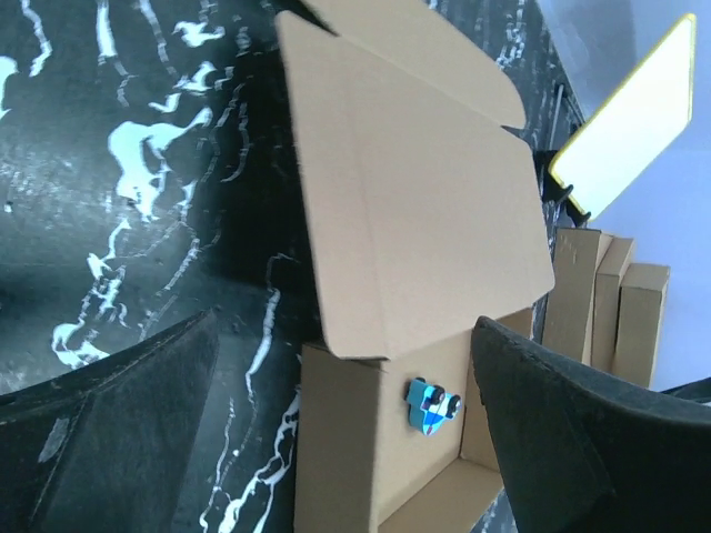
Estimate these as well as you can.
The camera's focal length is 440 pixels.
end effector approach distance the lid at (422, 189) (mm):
140
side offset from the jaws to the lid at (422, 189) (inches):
1.9 to the right
